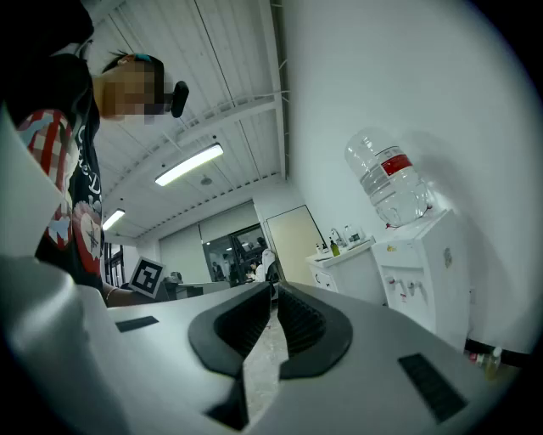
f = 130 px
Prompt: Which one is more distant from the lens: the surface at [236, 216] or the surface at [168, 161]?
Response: The surface at [236, 216] is farther.

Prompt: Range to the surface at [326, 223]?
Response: Approximately 6.1 feet.

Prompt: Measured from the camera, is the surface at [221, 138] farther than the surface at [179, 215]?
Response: no

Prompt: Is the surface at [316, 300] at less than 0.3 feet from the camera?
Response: yes

